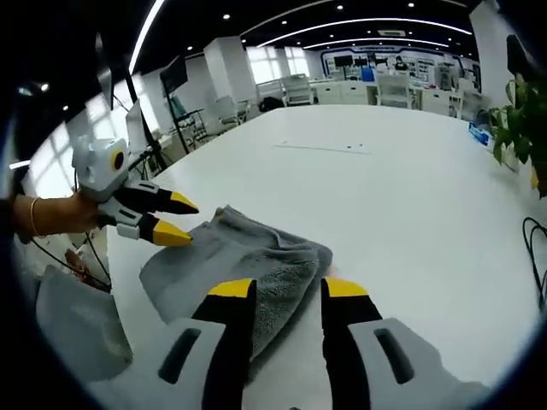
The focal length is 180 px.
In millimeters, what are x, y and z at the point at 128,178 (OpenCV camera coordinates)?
(-230, -33, 197)

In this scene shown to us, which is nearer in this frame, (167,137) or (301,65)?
(167,137)

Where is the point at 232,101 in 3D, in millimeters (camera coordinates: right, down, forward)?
(-996, -1935, 3084)

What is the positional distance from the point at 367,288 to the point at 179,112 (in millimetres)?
2073

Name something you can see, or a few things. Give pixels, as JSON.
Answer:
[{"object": "towel", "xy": [247, 256]}]

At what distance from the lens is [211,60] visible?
3335mm

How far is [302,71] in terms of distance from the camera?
5789 millimetres

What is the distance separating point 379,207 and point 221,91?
479.8 cm

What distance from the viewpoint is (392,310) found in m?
0.131

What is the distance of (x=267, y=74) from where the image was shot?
4.860 meters

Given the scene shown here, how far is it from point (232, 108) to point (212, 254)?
3575 mm

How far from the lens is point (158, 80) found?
10.356 ft

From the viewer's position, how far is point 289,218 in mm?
273

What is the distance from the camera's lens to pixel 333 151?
415mm

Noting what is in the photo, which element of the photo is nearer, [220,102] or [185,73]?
[185,73]

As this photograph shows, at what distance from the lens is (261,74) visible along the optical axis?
468.4cm

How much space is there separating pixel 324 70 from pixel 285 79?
5.191 meters

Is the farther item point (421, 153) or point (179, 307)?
point (421, 153)
